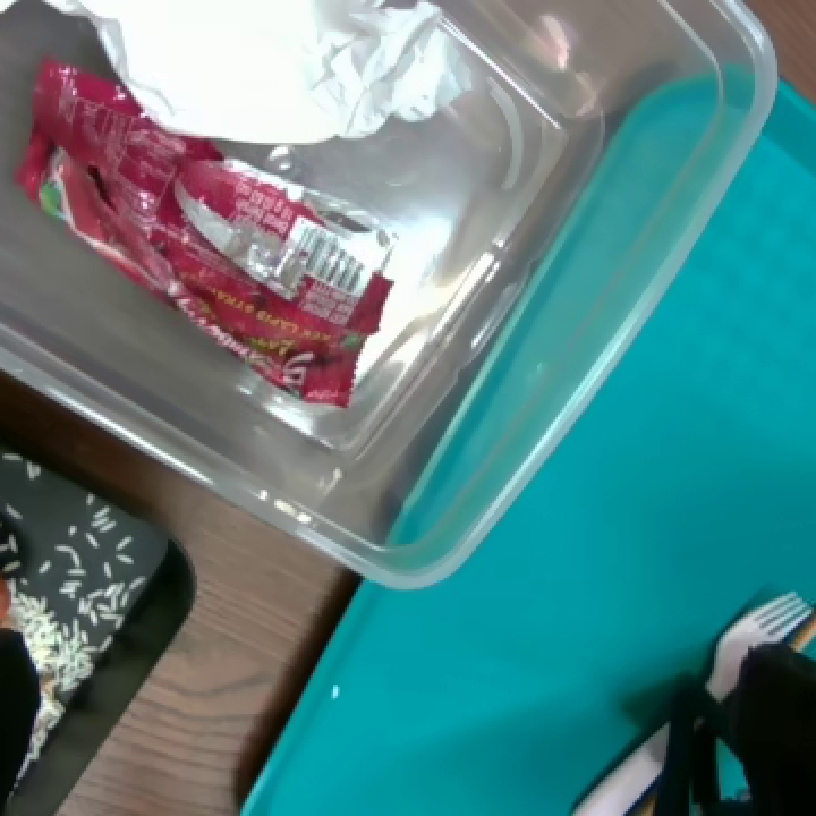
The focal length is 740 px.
Please tell me how long the red wrapper is. Roughly is fine. Write numbers in words.
thirteen centimetres

What would you say the width of the red wrapper is? Roughly is fine. Write numbers in words.
five centimetres

Measure the straight-line distance from the red wrapper at pixel (245, 248) to the white plastic fork at pixel (776, 619). Roughly is fine. Write numbers in words.
thirty-one centimetres

Out of the red wrapper and the white plastic fork, which one is the farther away?
the white plastic fork

